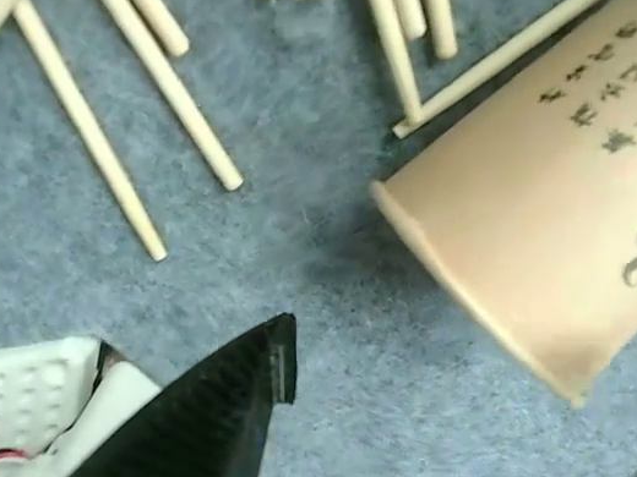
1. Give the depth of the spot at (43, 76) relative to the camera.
The depth is 16 cm.
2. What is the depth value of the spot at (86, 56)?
It's 16 cm away.
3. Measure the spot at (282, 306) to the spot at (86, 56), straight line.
It comes to 10 cm.
